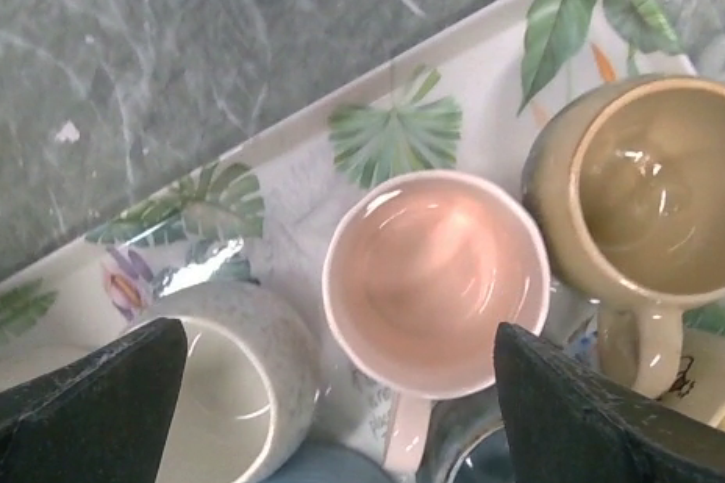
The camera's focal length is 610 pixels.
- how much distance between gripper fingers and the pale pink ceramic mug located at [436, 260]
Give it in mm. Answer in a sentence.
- Distance from the claw tips to the pale pink ceramic mug located at [436, 260] is estimated at 177 mm.
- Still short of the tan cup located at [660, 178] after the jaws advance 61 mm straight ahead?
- yes
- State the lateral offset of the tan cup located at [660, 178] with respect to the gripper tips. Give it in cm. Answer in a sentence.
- To line the gripper up with the tan cup located at [660, 178], it needs to move 14.4 cm to the right.
